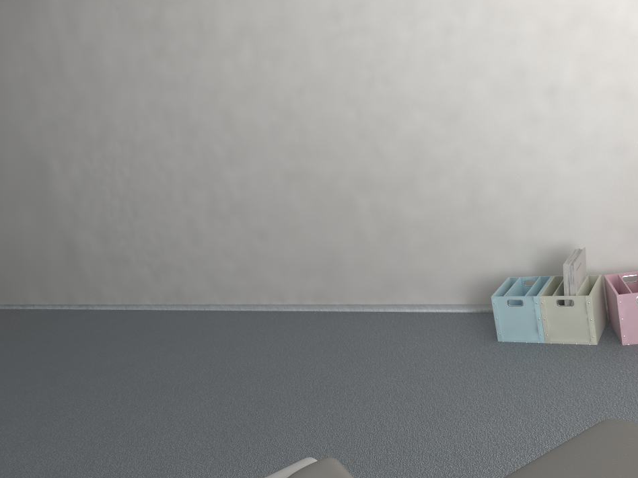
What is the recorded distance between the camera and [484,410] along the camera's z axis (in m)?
1.93

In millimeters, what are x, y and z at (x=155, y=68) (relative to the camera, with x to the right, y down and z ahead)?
(-970, -1007, 3526)

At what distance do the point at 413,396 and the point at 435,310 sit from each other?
0.85 meters

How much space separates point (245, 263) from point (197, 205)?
47 cm

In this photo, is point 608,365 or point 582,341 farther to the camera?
point 582,341

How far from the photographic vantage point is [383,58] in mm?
2733

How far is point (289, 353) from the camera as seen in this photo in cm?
278

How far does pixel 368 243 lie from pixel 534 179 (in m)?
0.88

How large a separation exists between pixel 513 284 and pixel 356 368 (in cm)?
74

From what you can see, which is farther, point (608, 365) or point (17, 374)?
point (17, 374)

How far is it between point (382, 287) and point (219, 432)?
1.23 meters

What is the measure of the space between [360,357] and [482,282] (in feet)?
2.25

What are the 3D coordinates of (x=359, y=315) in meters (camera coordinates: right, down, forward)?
(0.21, 0.40, 3.10)

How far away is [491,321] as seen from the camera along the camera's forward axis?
265 cm

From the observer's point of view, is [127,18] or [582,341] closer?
[582,341]

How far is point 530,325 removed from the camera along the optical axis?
234cm

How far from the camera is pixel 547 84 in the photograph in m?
2.39

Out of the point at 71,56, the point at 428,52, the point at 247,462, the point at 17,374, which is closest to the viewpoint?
the point at 247,462

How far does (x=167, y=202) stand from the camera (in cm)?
379

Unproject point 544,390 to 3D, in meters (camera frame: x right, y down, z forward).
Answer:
(0.75, 0.50, 1.98)

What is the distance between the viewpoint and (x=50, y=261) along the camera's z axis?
4.72 m

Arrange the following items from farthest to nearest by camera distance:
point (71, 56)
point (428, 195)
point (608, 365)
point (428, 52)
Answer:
point (71, 56) → point (428, 195) → point (428, 52) → point (608, 365)

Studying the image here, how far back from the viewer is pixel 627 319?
215 centimetres
